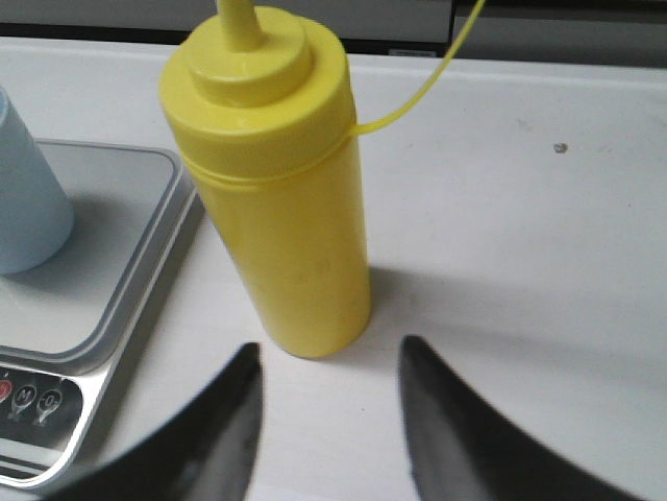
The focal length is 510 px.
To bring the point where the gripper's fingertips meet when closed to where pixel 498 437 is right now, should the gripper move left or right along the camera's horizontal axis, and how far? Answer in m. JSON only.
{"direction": "right", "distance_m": 0.021}

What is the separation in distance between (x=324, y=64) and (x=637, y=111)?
293 mm

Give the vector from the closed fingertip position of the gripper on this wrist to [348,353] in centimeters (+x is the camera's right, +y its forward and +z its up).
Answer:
(0.7, 15.8, -2.9)

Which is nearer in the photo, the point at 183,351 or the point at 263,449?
the point at 263,449

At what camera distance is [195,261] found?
32.0 cm

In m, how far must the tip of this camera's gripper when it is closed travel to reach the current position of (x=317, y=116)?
0.08

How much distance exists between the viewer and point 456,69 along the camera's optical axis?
15.85 inches

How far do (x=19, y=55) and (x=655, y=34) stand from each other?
53.0 centimetres

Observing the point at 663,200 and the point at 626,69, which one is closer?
the point at 663,200

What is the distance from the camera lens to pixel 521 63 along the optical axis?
39.9 centimetres

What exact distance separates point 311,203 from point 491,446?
0.11 m

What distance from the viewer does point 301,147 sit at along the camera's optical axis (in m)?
0.15

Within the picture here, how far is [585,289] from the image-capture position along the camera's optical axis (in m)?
0.28

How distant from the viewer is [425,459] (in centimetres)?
9.5

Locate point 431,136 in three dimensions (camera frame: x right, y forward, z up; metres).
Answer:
(0.072, 0.364, 0.072)

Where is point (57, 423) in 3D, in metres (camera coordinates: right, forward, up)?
(-0.131, 0.249, -0.089)

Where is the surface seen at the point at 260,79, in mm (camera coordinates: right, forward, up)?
(-20, 146, 45)

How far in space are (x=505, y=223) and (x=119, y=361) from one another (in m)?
0.23

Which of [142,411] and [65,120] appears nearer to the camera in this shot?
[142,411]

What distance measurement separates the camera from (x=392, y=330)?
0.28m

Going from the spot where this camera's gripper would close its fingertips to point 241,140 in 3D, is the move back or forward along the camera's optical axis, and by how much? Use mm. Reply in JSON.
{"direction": "forward", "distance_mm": 32}

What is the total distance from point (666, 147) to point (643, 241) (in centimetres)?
8.1

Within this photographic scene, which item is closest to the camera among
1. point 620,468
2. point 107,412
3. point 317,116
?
point 317,116

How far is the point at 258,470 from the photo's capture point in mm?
245

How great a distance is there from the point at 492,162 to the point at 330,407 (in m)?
0.19

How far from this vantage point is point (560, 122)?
0.36m

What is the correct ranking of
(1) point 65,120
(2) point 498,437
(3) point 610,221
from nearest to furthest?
1. (2) point 498,437
2. (3) point 610,221
3. (1) point 65,120
